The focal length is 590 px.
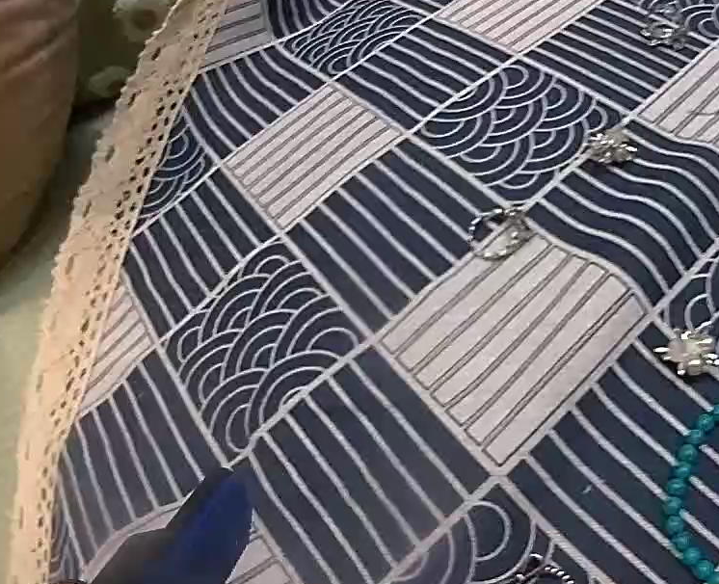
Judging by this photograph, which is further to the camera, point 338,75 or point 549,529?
point 338,75

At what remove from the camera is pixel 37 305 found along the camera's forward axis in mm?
311

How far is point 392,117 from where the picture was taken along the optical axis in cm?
28.3

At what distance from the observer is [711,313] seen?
0.585 ft

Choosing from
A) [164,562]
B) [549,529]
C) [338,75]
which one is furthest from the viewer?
[338,75]

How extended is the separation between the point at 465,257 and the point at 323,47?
0.193m

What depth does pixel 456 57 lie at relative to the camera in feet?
0.966

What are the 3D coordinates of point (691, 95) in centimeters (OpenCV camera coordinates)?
(14.8, -9.3, 23.1)

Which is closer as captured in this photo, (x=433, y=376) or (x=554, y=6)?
(x=433, y=376)

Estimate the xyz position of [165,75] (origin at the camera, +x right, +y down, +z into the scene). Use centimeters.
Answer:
(-11.7, -12.4, 31.8)

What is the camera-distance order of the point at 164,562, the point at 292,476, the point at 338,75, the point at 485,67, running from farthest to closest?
the point at 338,75, the point at 485,67, the point at 292,476, the point at 164,562

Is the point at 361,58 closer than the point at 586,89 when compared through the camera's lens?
No

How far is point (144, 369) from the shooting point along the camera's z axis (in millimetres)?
252

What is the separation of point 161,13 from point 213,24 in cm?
4.2

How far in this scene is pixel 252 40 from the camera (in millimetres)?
352

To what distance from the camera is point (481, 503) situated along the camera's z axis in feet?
0.574

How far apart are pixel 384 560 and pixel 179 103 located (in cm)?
27.1

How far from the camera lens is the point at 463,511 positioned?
6.92 inches

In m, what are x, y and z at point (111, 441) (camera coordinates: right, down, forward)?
(-0.110, 0.063, 0.237)

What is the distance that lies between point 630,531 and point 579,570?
0.020m

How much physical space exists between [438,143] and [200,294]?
0.417ft

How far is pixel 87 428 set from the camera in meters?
0.244

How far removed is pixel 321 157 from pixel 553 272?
0.131 metres
